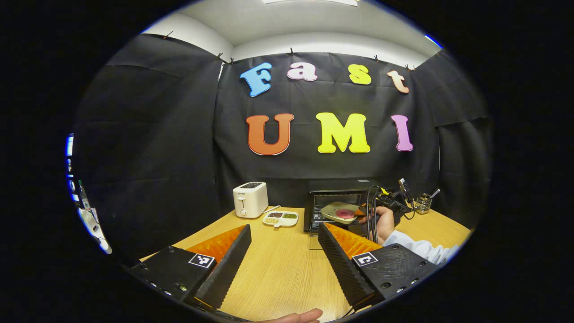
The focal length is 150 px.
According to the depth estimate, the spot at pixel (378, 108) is seven hundred seventy-one millimetres from the camera.
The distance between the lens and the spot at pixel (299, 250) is three hundred sixty-four millimetres.
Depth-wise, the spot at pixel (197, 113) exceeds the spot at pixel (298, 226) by one hundred seventy-two millimetres.
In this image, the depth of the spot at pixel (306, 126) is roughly eight hundred fifty-six millimetres.
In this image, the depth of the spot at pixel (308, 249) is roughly three hundred sixty-eight millimetres.
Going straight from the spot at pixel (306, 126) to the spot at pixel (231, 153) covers five hundred twenty millimetres.
